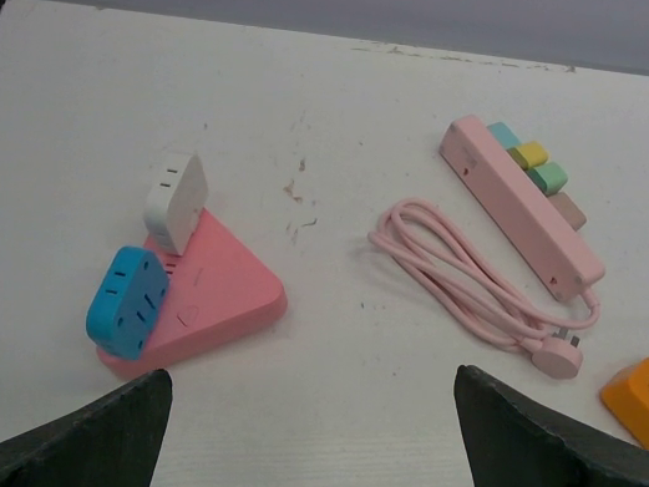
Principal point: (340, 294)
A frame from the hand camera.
How is the pink triangular socket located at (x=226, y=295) positioned relative to the camera? Give its x, y, z in mm, where the axes are x right, y down, z forward. (-81, 1, 346)
